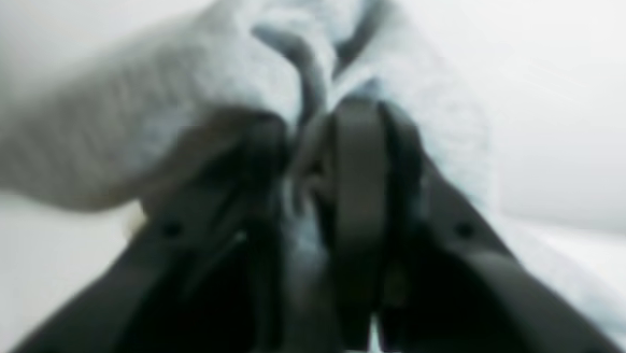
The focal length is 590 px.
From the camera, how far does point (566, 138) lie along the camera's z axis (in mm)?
583

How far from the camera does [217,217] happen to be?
92mm

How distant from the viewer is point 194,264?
0.271ft

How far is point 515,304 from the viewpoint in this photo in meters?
0.07

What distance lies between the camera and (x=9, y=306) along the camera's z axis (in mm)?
482

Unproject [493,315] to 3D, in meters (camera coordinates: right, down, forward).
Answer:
(0.022, 0.017, 0.072)

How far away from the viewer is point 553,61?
1.760 feet

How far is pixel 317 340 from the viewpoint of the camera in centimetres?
10.5

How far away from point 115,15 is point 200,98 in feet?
1.64

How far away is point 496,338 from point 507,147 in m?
0.56

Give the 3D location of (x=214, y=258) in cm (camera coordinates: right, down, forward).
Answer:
(-1.4, 1.2, 8.5)

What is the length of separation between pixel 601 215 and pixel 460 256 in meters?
0.63

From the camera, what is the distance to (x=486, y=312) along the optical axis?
0.243 feet

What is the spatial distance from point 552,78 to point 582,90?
1.30 inches

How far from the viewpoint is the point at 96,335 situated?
0.07 metres

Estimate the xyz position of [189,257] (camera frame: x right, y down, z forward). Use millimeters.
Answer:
(-17, 11, 83)
